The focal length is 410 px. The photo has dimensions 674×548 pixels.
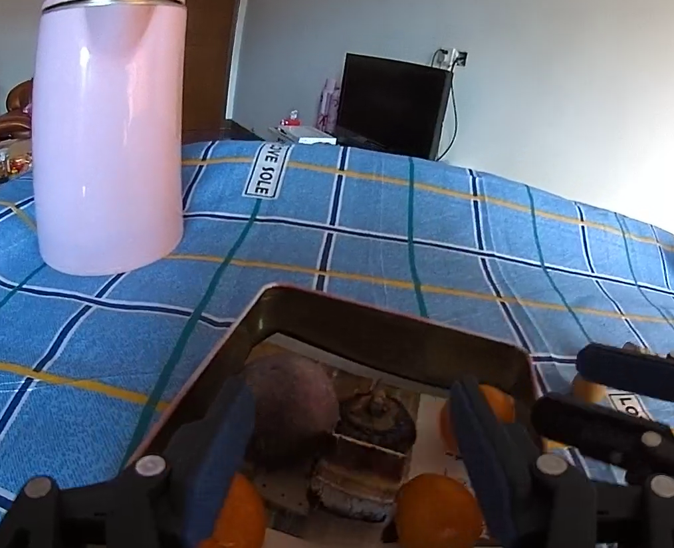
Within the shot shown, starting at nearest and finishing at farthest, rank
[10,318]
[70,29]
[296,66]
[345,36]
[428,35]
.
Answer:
1. [70,29]
2. [10,318]
3. [428,35]
4. [345,36]
5. [296,66]

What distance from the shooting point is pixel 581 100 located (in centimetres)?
114.7

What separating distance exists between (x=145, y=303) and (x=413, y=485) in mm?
204

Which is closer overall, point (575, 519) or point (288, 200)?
point (575, 519)

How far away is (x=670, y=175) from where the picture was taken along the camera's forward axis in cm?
92.6

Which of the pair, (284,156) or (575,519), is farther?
(284,156)

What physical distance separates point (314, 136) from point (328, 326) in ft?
6.966

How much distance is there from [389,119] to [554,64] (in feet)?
2.666

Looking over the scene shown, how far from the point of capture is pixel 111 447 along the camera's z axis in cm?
15.3

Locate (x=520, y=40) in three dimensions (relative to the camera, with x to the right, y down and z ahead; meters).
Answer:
(0.713, -0.923, 1.291)

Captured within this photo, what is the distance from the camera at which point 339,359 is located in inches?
9.17

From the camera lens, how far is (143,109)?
24.9 cm

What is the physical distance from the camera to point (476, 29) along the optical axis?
145.2 centimetres

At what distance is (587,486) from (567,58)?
1569 mm

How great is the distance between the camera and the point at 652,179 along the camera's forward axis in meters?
0.986

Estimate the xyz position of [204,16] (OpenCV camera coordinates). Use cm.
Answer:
(-138.4, -265.4, 342.5)

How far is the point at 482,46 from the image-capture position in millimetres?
1447

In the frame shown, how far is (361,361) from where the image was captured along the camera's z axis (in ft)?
0.764

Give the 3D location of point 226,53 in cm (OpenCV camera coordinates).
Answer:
(-119.7, -235.7, 378.7)

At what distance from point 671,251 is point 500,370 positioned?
0.481 meters

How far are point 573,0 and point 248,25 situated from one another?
11.237ft

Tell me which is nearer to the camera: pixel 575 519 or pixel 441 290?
pixel 575 519

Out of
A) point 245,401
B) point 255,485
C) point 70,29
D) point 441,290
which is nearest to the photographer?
point 245,401
